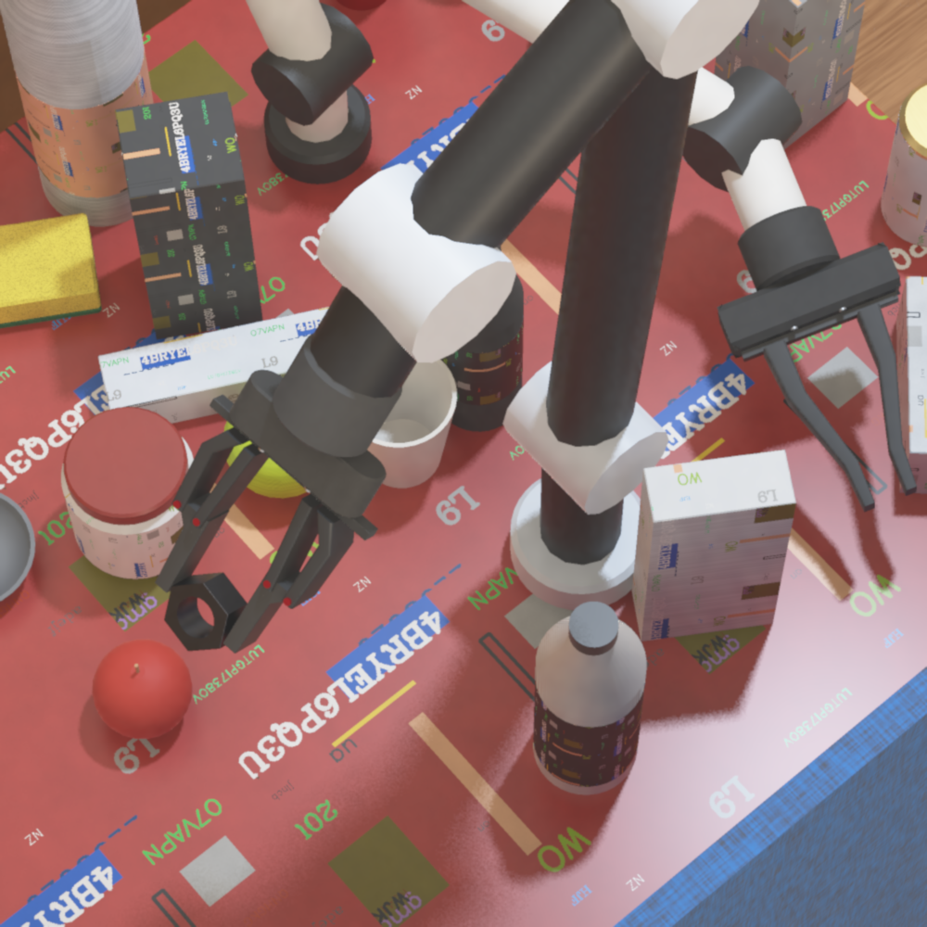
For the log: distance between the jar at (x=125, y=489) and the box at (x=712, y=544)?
0.38 m
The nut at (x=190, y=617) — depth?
1.85 m
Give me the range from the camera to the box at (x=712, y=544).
2.07 m
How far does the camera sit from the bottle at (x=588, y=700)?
2.01 m
